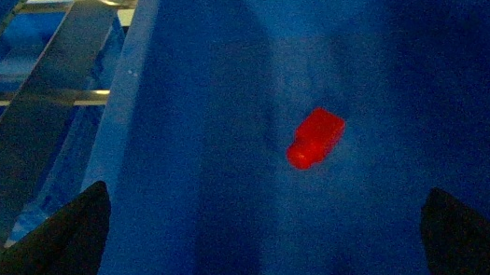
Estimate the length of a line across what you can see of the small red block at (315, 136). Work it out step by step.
True size: about 6.4 cm
Edges: (294, 167), (333, 113)
Apparent size = sqrt((333 - 294)^2 + (167 - 113)^2) = 67 px
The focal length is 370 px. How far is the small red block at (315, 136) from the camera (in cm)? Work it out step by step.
Distance = focal length * true size / apparent size = 370 * 6.4 / 67 = 35.3 cm
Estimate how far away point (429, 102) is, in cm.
40.0
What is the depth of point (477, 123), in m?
0.38
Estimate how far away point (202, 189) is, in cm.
36.4
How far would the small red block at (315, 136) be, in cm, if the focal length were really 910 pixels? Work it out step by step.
Distance = focal length * true size / apparent size = 910 * 6.4 / 67 = 86.9 cm
